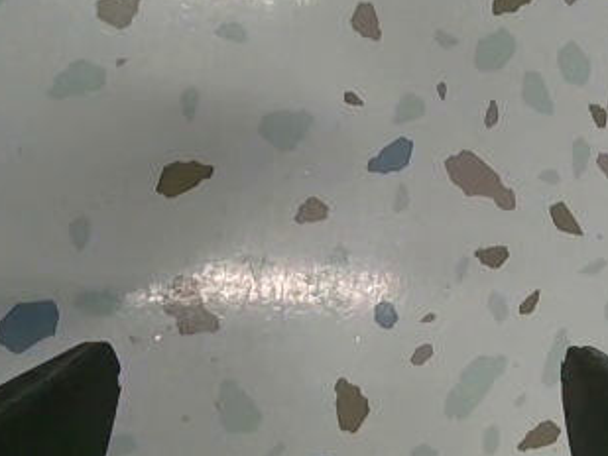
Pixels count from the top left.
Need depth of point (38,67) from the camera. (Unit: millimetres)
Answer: 187 mm
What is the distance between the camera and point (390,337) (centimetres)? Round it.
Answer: 24 cm
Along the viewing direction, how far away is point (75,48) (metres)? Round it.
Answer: 0.19 m
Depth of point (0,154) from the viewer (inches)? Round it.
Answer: 7 in
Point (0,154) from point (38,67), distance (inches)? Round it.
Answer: 1 in
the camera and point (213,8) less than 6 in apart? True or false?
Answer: false
